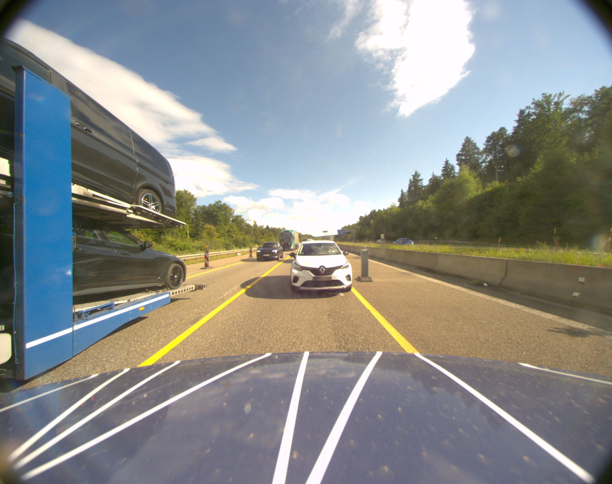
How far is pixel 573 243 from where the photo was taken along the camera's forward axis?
73.5 ft

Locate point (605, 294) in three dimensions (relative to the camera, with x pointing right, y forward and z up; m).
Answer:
(5.80, 4.18, -0.97)

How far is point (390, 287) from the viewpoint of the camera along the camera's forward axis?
748 cm

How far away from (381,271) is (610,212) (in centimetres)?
2713

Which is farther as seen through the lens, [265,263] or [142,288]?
[265,263]

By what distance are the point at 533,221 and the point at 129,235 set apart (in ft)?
125

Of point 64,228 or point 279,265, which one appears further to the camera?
point 279,265

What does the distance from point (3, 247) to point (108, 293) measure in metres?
1.47

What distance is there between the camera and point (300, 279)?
5.74 metres

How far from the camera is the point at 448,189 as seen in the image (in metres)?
40.8

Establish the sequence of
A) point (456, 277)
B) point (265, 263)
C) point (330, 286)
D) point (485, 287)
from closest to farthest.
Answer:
1. point (330, 286)
2. point (485, 287)
3. point (456, 277)
4. point (265, 263)

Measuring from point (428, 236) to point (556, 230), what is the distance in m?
27.7

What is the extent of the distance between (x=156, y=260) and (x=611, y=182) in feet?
112

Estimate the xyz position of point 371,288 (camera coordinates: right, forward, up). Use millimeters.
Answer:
(2175, 7324, -1517)

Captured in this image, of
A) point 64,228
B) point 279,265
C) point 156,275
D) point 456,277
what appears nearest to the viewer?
point 64,228

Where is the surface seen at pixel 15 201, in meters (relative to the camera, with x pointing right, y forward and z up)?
(-3.06, 2.26, 0.45)

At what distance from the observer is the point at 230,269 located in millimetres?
13819

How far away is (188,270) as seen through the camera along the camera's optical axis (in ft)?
46.3

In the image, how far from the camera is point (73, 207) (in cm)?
288

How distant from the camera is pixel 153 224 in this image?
4494 mm

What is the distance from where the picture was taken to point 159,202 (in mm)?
4931

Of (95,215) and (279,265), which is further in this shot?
(279,265)

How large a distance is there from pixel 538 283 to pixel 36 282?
9401 mm
